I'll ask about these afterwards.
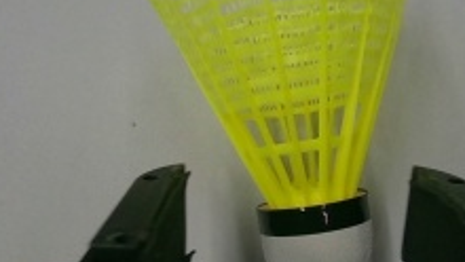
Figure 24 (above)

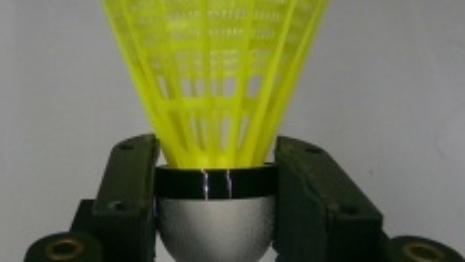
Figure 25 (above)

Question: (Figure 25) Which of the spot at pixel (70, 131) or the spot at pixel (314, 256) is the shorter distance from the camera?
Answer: The spot at pixel (314, 256).

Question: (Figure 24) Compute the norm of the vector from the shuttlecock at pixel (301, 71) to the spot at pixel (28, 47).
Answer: About 10.0 centimetres.

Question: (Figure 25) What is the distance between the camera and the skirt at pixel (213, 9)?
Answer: About 7.1 centimetres.

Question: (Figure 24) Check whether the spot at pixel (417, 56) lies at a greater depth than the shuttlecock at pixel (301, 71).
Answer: Yep.

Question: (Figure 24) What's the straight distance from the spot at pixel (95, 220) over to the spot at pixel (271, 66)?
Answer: About 7.1 centimetres.

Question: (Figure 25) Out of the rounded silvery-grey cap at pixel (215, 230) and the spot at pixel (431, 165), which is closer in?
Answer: The rounded silvery-grey cap at pixel (215, 230).

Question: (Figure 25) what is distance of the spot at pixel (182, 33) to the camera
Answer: About 7.2 centimetres.

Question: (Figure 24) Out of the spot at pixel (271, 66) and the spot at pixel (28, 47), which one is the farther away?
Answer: The spot at pixel (28, 47).

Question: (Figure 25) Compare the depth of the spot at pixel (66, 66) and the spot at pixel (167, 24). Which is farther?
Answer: The spot at pixel (66, 66).

